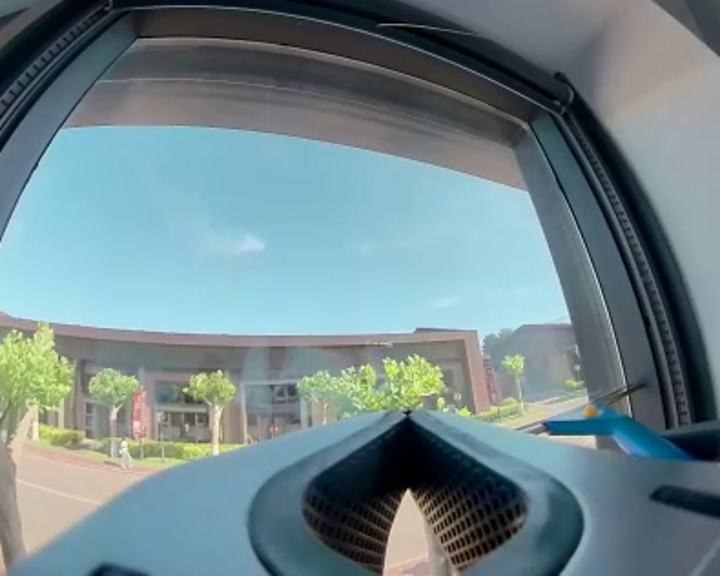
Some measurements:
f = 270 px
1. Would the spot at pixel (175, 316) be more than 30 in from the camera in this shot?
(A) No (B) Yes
A
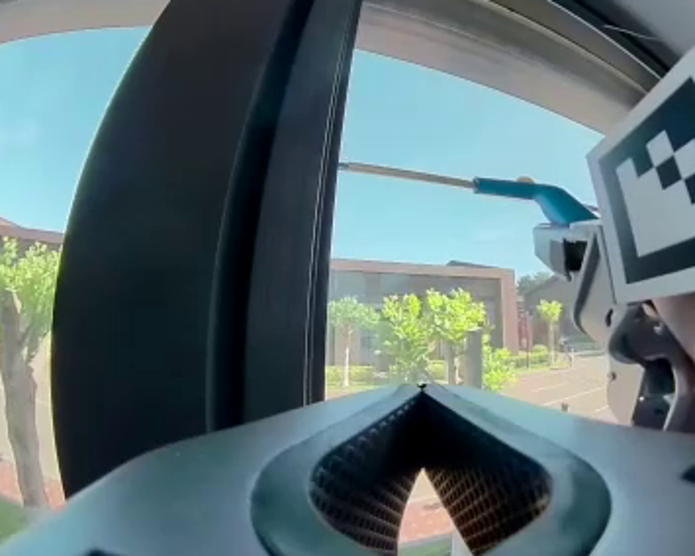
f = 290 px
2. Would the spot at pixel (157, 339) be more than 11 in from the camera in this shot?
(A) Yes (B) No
B
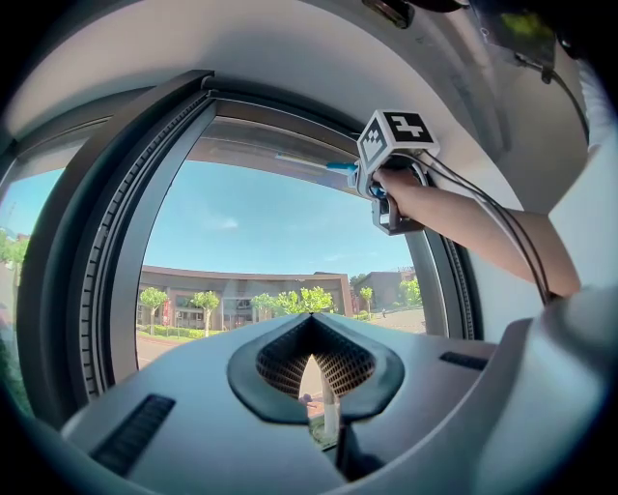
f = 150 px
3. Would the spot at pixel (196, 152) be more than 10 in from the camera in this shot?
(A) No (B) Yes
B
